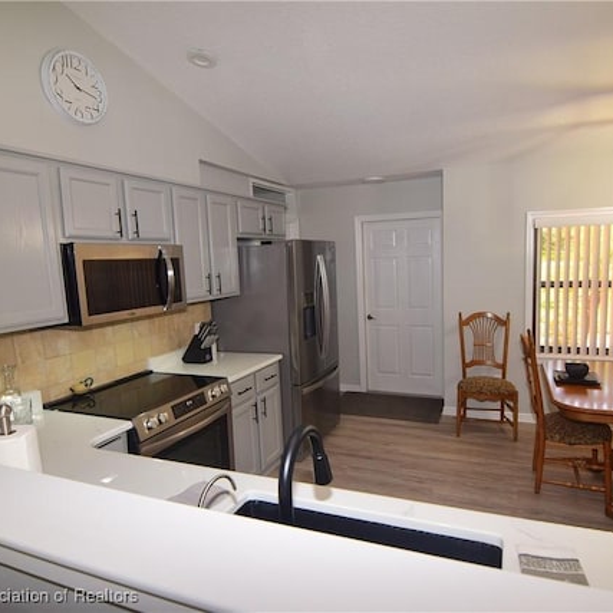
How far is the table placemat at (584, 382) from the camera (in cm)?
274.6
